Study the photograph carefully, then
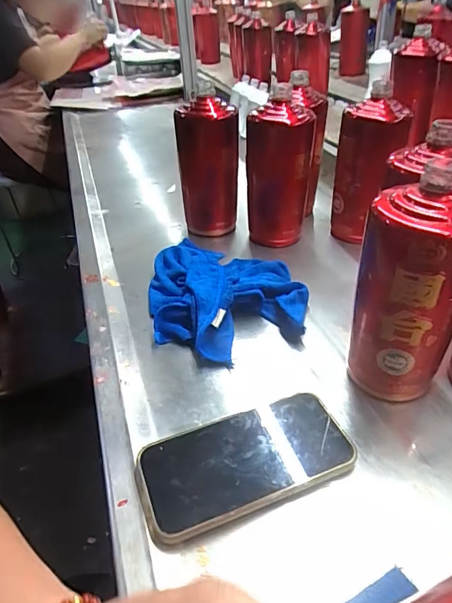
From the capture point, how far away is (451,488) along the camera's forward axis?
0.320 metres

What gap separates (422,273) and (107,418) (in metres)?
0.279

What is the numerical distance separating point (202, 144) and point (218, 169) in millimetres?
50

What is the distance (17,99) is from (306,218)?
0.997 m

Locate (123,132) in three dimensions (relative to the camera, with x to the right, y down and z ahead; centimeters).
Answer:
(-26.8, -44.3, 113.5)

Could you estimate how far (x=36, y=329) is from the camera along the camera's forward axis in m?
1.355

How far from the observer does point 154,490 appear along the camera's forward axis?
1.026ft

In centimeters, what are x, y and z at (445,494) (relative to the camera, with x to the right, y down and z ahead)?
(16.3, 14.2, 32.0)

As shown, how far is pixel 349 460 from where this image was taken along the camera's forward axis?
32.5 cm

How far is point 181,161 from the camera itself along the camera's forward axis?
0.649 meters

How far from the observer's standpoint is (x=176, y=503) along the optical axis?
0.304m

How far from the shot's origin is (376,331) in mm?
342

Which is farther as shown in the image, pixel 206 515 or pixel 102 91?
pixel 102 91

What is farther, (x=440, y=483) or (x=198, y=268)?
(x=198, y=268)

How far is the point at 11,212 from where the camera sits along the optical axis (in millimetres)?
1918

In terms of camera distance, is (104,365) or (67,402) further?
(67,402)

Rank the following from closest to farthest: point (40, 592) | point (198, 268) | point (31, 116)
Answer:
point (40, 592)
point (198, 268)
point (31, 116)

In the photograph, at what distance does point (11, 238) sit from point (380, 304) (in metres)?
1.954

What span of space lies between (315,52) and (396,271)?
936mm

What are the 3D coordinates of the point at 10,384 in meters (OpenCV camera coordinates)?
(-0.597, 0.228, 1.195)

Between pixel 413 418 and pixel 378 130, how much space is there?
33.1cm

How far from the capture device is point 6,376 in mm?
1215

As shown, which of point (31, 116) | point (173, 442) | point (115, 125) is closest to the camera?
point (173, 442)
